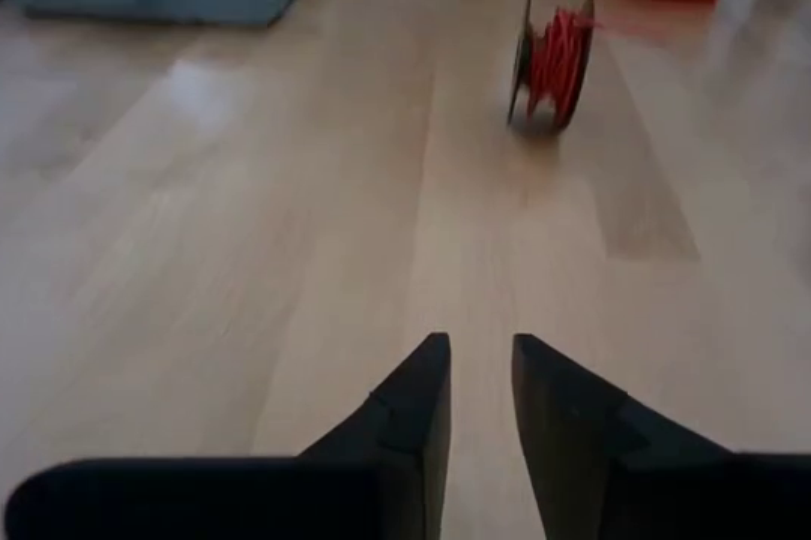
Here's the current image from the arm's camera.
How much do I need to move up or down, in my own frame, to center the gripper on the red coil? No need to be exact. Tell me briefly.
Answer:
Nudge it 81 mm up.
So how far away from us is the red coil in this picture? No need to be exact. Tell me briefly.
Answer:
Depth: 253 mm.
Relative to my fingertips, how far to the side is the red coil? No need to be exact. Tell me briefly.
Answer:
Maybe 52 mm right.
